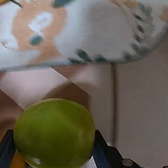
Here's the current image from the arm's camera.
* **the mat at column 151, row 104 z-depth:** 12.7 centimetres.
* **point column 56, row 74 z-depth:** 13.9 centimetres.
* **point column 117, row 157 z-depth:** 8.1 centimetres.
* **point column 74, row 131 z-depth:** 8.7 centimetres.
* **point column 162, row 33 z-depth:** 10.2 centimetres.
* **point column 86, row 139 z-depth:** 8.9 centimetres.
